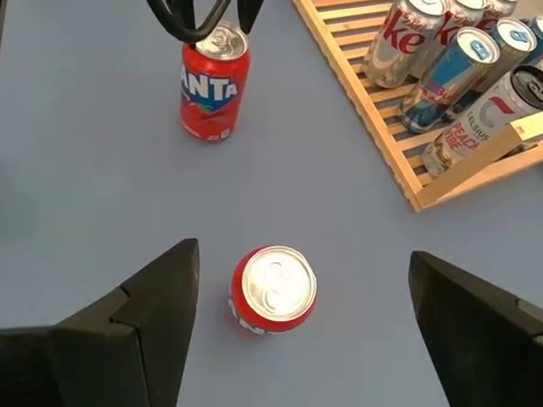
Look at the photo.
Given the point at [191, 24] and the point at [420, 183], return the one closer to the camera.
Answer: the point at [191, 24]
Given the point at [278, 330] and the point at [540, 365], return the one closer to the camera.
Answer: the point at [540, 365]
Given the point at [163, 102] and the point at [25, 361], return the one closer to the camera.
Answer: the point at [25, 361]
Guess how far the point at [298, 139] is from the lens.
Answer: 462 mm
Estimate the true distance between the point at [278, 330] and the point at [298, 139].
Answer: 265 mm
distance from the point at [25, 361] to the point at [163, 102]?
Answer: 448 mm
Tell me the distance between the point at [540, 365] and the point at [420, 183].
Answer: 411 mm
